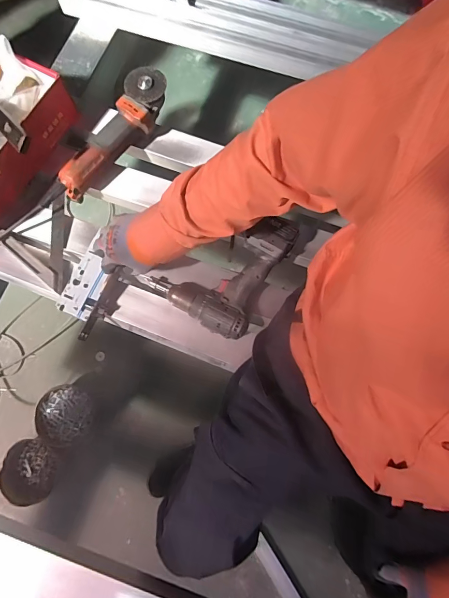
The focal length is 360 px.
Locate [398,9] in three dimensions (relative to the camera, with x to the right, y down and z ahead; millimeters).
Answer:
(849, -1415, 1677)

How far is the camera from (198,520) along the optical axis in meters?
0.541

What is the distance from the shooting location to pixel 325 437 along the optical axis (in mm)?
485

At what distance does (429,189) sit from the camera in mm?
202

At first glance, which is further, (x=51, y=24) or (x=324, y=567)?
(x=51, y=24)

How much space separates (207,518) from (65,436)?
2.370ft

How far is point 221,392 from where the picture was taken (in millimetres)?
1237

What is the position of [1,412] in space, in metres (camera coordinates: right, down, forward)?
(-0.699, 0.354, 1.166)

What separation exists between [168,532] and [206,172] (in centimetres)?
55.6

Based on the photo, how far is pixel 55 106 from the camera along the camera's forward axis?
69.1 centimetres

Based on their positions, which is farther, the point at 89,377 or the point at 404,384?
the point at 89,377

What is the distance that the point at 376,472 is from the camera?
0.407m

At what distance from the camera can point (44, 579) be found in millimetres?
583

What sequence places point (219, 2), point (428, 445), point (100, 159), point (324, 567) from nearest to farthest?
1. point (428, 445)
2. point (100, 159)
3. point (219, 2)
4. point (324, 567)

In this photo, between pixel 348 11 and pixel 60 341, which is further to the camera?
pixel 348 11

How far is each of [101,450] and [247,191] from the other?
3.274ft

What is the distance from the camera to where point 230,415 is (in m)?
0.542

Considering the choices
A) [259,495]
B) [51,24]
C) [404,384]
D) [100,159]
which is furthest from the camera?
[51,24]

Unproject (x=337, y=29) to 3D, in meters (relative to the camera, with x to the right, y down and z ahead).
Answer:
(0.278, -0.664, 0.850)

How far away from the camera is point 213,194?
0.462 m

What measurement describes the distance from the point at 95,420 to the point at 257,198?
0.963 meters

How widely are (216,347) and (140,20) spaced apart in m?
0.826

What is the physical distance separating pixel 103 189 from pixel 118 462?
32.78 inches
